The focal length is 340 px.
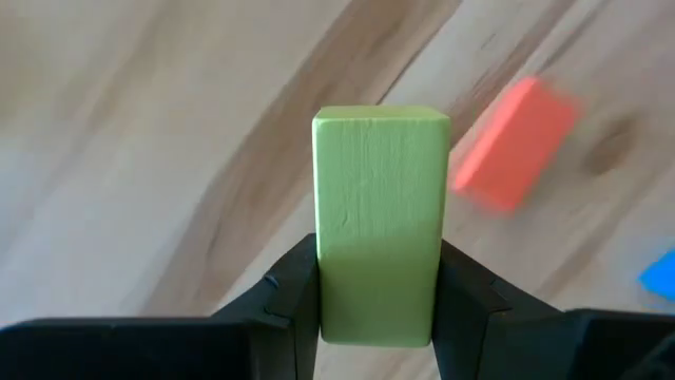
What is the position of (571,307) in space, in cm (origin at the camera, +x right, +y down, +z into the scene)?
(12.6, 6.2, 18.4)

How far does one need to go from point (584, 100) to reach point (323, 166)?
166 millimetres

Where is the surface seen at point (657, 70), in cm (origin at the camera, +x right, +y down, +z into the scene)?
(16.0, -6.2, 17.1)

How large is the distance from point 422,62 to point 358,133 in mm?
116

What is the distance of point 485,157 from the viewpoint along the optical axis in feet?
0.536

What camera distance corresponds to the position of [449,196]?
17.7 cm

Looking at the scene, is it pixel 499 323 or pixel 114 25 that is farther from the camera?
pixel 114 25

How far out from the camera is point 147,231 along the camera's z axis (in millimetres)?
178

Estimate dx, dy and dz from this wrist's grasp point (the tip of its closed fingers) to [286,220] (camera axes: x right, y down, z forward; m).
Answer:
(-0.038, -0.005, 0.068)

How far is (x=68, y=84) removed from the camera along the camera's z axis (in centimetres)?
16.9

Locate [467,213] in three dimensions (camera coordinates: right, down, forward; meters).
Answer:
(0.067, 0.011, 0.178)

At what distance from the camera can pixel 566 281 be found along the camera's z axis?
0.598 feet

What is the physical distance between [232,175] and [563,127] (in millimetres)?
163

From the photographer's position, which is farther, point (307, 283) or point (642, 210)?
point (642, 210)

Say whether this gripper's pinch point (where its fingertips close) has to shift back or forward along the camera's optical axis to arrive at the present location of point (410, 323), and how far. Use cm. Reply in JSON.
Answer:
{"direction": "back", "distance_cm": 2.4}

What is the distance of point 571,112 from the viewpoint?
0.160 meters

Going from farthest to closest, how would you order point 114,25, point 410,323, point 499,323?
point 114,25
point 410,323
point 499,323

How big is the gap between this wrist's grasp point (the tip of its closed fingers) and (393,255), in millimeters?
30

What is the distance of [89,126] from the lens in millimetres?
171

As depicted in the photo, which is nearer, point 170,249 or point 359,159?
point 359,159

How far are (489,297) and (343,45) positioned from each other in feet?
0.462

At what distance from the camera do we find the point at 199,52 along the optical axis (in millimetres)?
168

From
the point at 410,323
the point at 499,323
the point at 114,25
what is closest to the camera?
the point at 499,323

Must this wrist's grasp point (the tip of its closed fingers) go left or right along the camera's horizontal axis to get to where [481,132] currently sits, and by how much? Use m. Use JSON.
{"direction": "right", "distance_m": 0.062}

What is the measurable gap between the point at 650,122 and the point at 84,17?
0.289 meters

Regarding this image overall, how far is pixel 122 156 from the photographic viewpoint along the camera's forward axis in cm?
17.3

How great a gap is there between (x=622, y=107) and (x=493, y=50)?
0.241ft
